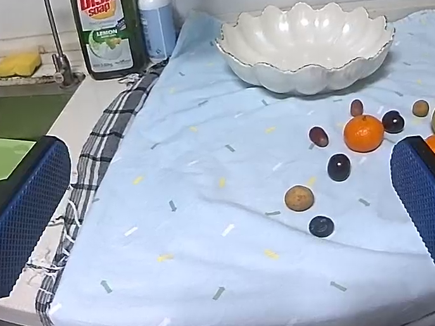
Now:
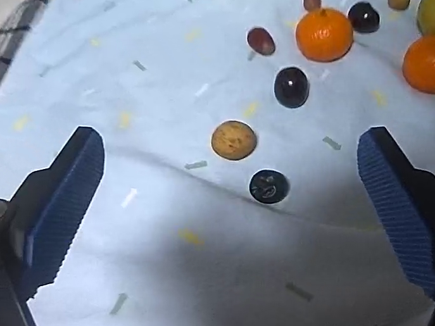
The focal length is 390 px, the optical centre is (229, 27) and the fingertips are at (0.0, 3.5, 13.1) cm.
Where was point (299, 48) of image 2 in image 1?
[345, 142]
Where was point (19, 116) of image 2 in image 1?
[136, 174]
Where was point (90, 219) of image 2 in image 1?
[200, 240]
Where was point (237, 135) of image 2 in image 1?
[303, 193]
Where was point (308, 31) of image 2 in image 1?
[352, 130]
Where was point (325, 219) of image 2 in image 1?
[357, 246]
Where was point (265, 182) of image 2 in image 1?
[319, 222]
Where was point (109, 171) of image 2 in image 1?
[211, 212]
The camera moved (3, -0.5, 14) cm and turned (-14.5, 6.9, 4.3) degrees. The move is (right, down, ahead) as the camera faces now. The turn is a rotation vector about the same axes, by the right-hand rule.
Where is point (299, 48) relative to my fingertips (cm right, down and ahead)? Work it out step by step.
Same point in image 1: (345, 142)
Lens distortion: too large to triangulate
Depth by eye ≈ 31.5 cm
Right of the camera = (x - centre x) * depth / focal length = (299 - 229) * 31.5 / 390 = 5.7 cm
Down from the camera = (y - centre y) * depth / focal length = (48 - 27) * 31.5 / 390 = 1.7 cm
Offset = (right, down, depth) - fingertips = (5.7, 1.7, 31.5) - (0.0, 3.5, 13.1) = (5.7, -1.8, 18.4) cm
Between the fingers? no
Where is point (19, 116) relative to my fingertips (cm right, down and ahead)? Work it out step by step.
Same point in image 1: (136, 174)
Lens distortion: too large to triangulate
Depth by eye ≈ 29.1 cm
Right of the camera ≈ -17.9 cm
Down from the camera ≈ 7.6 cm
Offset = (right, down, depth) - fingertips = (-17.9, 7.6, 29.1) - (0.0, 3.5, 13.1) = (-17.9, 4.1, 16.0) cm
Between the fingers? no
